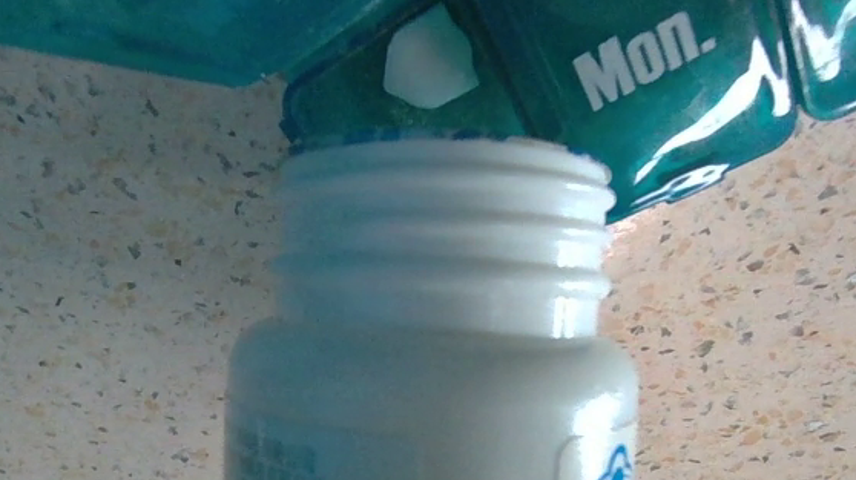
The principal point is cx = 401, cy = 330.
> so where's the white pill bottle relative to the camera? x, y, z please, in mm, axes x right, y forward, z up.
(3, 50, -8)
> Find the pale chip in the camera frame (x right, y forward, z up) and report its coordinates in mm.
(3, 68, 31)
